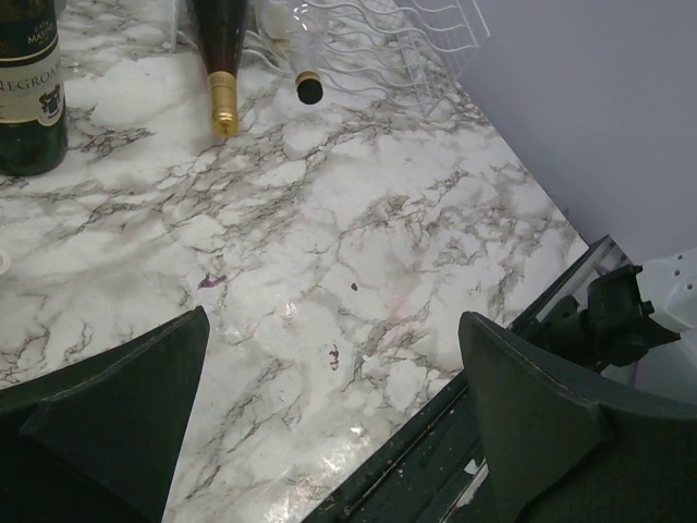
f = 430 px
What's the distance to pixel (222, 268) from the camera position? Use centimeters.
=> 39.7
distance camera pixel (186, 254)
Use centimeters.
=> 38.7
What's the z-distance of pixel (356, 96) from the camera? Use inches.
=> 24.0
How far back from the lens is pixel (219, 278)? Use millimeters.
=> 391
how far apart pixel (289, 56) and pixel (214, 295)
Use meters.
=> 0.349
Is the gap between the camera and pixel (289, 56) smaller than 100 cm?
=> Yes
